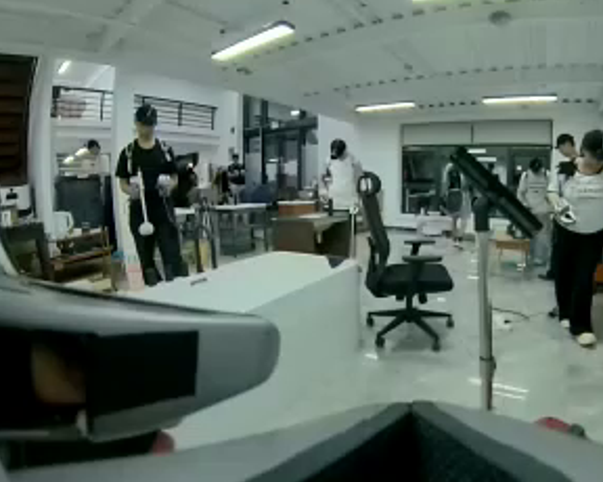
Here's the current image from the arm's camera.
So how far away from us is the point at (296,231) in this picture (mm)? approximately 3003 mm
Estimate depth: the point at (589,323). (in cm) approximately 150.4 cm
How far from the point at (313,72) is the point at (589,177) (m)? approximately 4.396 m
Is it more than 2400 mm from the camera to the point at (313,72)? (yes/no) yes
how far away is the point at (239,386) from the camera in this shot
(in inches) approximately 4.2 in
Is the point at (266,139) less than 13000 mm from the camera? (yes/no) yes
